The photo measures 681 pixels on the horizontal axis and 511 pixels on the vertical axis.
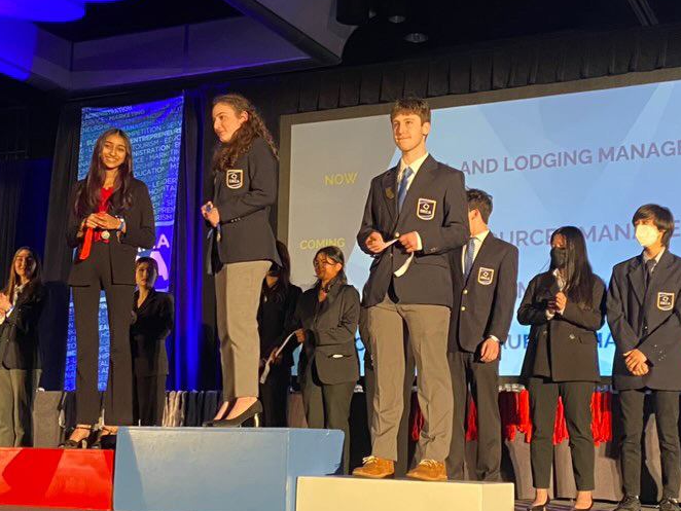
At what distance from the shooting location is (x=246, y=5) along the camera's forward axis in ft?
22.7

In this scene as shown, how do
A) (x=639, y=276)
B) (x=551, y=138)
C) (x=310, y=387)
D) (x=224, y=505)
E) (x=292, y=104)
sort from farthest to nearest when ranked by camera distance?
(x=292, y=104)
(x=551, y=138)
(x=310, y=387)
(x=639, y=276)
(x=224, y=505)

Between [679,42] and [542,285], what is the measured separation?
271 cm

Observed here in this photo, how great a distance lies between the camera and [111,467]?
397cm

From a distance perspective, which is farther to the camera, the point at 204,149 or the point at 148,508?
the point at 204,149

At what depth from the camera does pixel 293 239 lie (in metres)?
7.80

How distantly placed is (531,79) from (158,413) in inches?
134

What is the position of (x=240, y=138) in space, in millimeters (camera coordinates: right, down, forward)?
(-378, -442, 3906)

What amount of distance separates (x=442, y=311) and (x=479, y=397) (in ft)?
4.90

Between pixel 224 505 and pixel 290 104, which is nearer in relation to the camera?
pixel 224 505

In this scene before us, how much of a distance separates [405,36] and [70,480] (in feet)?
15.3

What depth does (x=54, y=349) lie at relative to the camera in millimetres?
8670

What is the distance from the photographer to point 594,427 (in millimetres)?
5783

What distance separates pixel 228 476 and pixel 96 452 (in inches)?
24.2

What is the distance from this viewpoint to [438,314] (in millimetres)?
3514

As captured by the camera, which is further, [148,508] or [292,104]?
[292,104]

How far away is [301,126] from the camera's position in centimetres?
801

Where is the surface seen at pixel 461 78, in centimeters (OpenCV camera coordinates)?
(87, -127, 743)

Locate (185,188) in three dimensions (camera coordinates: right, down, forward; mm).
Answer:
(-1244, -537, 8319)

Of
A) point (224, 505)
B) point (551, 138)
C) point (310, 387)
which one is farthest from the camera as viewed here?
point (551, 138)

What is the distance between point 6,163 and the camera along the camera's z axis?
9.60 m

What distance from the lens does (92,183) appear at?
4.23 m

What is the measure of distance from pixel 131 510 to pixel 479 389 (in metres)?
1.80
